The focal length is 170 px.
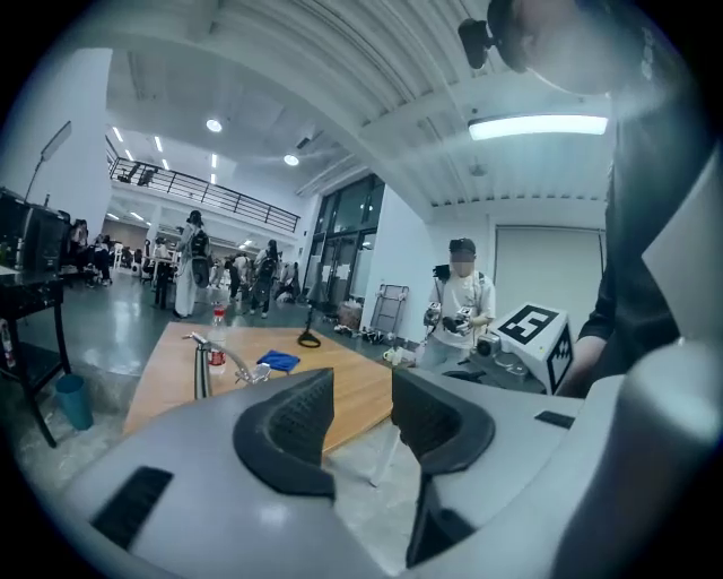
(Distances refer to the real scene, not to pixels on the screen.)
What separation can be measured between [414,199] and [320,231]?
162.17 inches

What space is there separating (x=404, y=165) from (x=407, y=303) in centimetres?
219.7

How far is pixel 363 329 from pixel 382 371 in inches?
104.07

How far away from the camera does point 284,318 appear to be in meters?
3.524

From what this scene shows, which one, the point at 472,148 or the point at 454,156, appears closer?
the point at 472,148

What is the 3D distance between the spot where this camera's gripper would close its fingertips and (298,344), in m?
0.966

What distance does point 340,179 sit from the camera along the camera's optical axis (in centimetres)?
467.8

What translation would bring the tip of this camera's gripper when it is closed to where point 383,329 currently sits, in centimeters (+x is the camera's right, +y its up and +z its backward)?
(40.1, -73.7, -306.1)

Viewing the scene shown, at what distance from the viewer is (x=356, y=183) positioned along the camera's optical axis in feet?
16.111

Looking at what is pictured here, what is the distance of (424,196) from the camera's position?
2.527 metres

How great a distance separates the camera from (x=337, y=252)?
5.000 metres

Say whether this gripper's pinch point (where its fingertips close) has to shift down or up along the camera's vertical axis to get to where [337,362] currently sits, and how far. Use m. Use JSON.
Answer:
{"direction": "down", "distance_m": 0.325}

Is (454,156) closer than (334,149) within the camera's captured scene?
Yes

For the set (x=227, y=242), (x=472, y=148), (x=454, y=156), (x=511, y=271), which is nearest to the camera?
(x=472, y=148)

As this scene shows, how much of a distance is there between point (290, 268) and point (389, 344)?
4437 mm

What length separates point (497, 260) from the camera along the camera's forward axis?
2.268 m

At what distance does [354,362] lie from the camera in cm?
86.8

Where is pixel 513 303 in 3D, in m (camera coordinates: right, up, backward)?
(2.274, -0.233, -2.062)

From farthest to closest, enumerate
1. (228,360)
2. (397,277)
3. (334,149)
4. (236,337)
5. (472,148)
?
1. (334,149)
2. (397,277)
3. (472,148)
4. (236,337)
5. (228,360)

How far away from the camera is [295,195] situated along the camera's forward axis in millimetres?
5714

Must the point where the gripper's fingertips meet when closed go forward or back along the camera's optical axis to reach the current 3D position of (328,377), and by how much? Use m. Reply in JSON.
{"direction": "back", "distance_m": 0.024}

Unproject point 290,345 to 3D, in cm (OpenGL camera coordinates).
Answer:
(-40.3, -32.6, -89.9)

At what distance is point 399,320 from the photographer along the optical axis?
119.58 inches

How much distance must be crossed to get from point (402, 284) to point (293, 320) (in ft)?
7.934

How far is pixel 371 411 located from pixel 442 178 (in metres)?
2.719

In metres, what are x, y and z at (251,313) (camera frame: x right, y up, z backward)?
(-2.320, -0.540, -3.196)

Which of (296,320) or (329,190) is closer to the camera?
(296,320)
